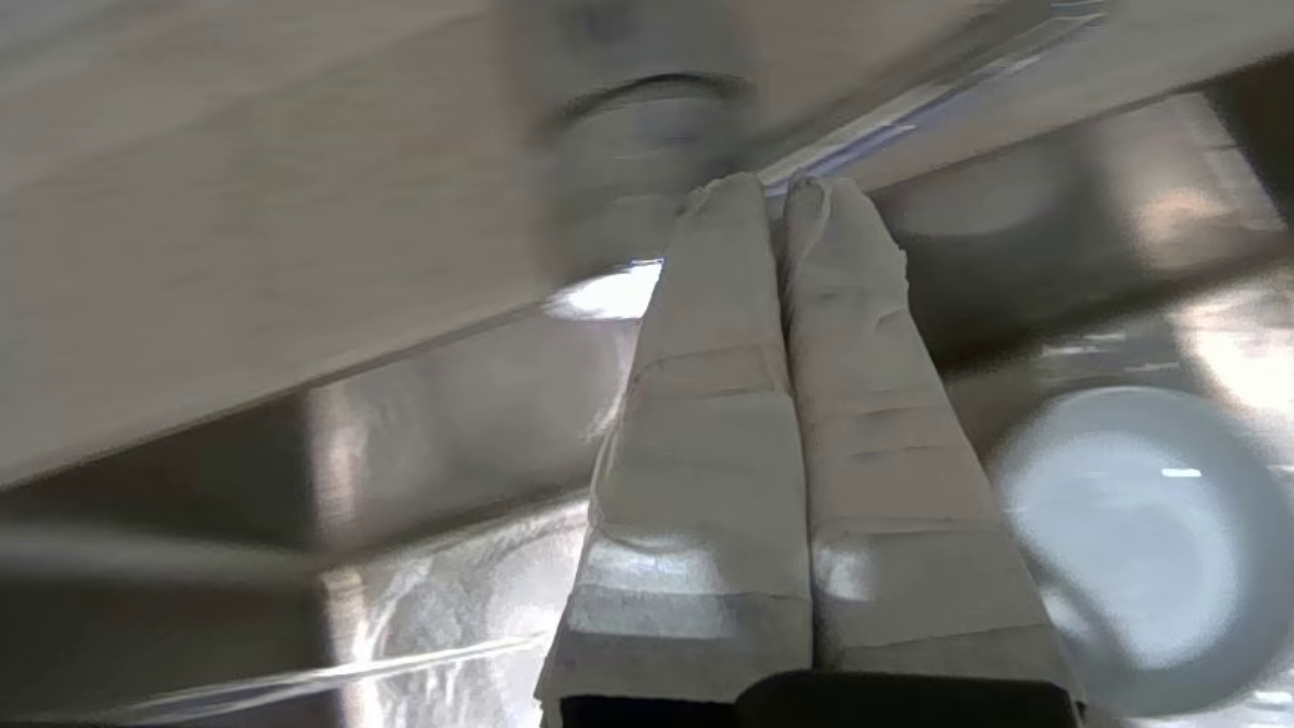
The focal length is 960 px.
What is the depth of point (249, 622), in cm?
38.5
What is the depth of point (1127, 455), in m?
0.392
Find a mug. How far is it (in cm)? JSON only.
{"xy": [1146, 548], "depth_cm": 38.3}
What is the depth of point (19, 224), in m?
0.301
